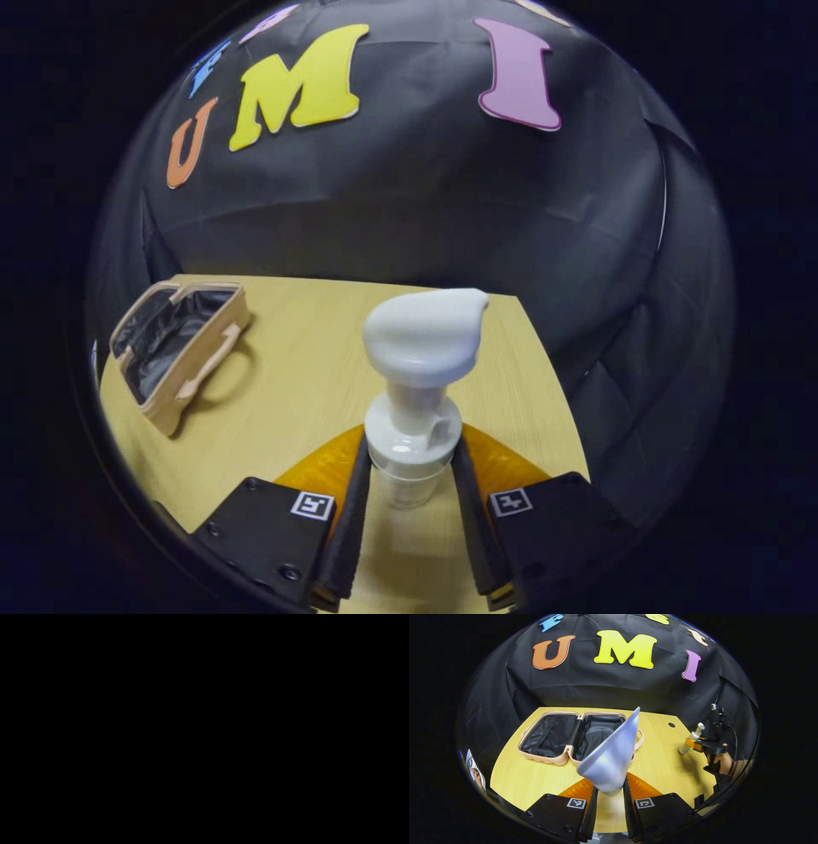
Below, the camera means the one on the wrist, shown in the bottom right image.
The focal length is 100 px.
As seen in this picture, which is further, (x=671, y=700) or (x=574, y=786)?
(x=671, y=700)

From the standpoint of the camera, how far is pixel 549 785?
245mm

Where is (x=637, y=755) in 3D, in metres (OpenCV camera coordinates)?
(0.100, 0.116, 0.399)

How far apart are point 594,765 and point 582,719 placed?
0.42m

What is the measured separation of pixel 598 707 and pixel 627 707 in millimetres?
185

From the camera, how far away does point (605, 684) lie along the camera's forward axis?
52.3 centimetres

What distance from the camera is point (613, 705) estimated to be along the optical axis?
2.075 ft

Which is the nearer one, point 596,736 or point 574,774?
point 574,774

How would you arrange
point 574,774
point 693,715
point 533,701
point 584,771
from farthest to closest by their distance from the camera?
1. point 693,715
2. point 533,701
3. point 574,774
4. point 584,771

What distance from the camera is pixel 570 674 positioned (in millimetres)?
465

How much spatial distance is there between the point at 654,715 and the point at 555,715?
2.026 ft

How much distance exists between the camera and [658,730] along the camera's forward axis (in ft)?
1.77

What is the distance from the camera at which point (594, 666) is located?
1.462ft

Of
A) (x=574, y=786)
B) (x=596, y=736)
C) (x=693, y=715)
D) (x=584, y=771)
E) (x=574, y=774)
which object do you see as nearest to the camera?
(x=584, y=771)

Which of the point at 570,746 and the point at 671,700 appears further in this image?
the point at 671,700

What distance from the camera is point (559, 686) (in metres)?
0.51

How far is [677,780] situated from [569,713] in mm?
615

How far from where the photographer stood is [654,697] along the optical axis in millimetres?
583

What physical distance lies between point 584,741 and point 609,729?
143mm

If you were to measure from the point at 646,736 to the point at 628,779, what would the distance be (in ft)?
1.33

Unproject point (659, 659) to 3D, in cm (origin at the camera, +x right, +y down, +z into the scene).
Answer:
(26.5, -46.4, 40.0)

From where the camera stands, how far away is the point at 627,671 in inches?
18.53

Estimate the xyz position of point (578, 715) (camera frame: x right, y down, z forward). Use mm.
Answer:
(-169, -79, 471)
